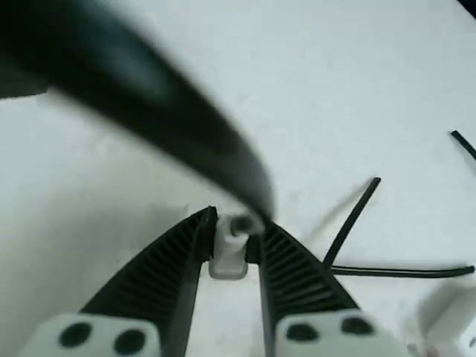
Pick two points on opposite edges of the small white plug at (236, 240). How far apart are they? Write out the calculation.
True span ≈ 2.6 cm
Edge pixels: (230, 279), (242, 213)
Apparent span = sqrt((242 - 230)^2 + (279 - 213)^2) = 67 px
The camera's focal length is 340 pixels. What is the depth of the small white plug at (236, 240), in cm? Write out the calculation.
Depth = focal length * true span / apparent span = 340 * 2.6 / 67 = 13.2 cm
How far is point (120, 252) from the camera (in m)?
0.17
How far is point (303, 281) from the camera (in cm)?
9.3
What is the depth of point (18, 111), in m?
0.19
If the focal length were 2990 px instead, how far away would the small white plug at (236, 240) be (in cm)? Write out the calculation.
Depth = focal length * true span / apparent span = 2990 * 2.6 / 67 = 116.0 cm
